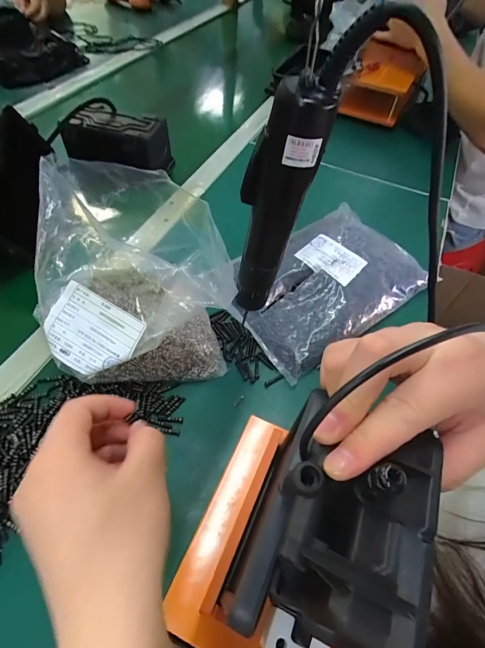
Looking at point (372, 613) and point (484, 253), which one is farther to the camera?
point (484, 253)

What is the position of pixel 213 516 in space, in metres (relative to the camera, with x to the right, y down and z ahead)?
(-0.025, 0.166, 0.297)

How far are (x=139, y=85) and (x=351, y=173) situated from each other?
1.324m

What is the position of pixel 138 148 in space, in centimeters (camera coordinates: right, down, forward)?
(-16.5, -27.9, 56.0)

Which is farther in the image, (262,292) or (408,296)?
(408,296)

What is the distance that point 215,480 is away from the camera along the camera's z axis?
0.331 meters

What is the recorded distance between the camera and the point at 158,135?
586 millimetres

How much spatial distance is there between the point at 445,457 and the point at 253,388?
0.241 metres

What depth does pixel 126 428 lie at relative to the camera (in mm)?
226

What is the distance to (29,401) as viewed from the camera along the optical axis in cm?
36.0

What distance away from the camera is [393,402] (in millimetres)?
151

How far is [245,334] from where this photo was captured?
16.75 inches

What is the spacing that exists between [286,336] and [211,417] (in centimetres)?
12.9

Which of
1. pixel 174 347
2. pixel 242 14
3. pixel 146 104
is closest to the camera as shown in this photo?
pixel 174 347

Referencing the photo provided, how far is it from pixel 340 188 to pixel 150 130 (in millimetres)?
366

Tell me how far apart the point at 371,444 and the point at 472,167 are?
0.844 m

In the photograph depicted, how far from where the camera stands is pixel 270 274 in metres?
0.298

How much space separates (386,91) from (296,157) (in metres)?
0.651

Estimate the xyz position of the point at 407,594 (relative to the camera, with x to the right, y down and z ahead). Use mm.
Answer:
(62, 101, 128)

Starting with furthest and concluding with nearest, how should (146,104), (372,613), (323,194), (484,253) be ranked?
(146,104) > (484,253) > (323,194) > (372,613)

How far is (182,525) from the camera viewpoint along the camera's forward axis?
30.6 cm

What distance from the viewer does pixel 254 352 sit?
0.415m

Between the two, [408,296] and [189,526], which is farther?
[408,296]
